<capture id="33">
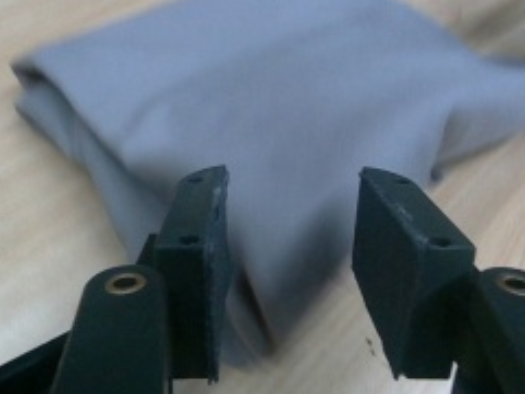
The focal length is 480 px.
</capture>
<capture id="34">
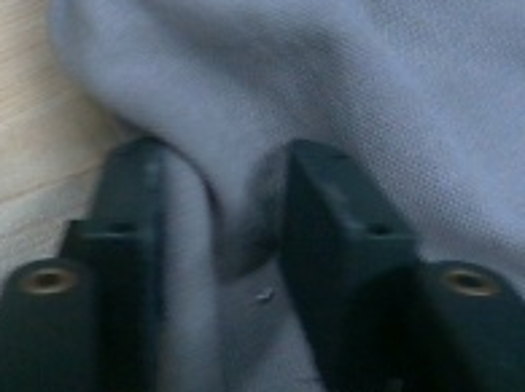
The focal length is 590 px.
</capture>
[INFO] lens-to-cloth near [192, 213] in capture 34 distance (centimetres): 9.7
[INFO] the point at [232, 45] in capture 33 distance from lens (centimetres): 23.6
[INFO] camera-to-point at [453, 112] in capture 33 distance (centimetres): 20.4
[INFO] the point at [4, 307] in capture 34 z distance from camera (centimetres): 6.1
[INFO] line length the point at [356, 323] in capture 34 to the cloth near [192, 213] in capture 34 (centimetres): 3.4
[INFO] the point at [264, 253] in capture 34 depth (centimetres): 10.1
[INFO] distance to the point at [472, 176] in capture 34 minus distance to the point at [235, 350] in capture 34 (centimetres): 2.3
